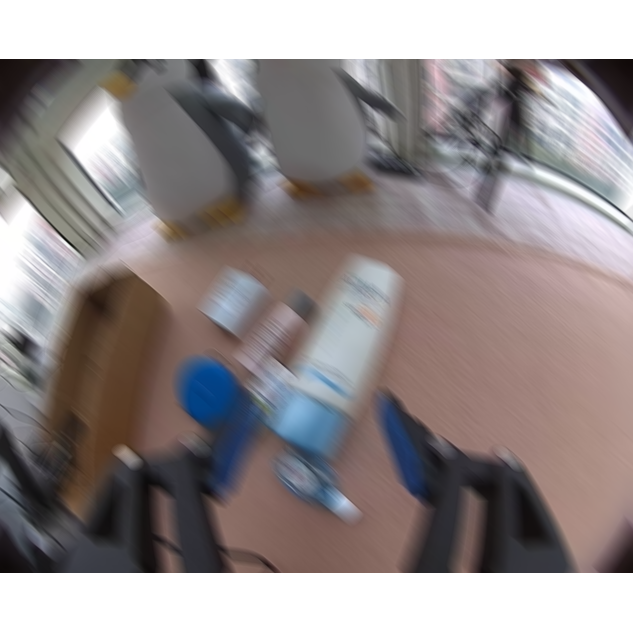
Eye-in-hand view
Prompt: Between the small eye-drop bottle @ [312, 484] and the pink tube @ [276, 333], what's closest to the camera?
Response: the small eye-drop bottle

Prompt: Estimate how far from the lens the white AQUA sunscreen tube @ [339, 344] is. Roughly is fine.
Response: 15 centimeters

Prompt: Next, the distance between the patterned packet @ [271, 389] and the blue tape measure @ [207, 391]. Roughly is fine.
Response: 5 centimeters

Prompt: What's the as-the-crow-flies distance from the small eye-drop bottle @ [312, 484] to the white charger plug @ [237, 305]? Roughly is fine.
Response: 14 centimeters

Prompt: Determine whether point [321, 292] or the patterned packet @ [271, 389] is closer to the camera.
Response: the patterned packet @ [271, 389]

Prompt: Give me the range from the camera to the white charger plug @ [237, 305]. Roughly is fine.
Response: 19 centimeters

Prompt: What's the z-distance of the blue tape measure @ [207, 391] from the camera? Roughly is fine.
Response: 17 centimeters

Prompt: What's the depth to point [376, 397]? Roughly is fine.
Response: 16 centimeters

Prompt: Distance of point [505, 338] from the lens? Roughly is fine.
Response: 15 centimeters

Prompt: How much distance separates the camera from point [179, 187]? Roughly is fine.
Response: 23 centimeters

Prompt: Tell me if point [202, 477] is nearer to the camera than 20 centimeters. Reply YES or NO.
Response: YES

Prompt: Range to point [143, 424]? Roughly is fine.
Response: 18 centimeters

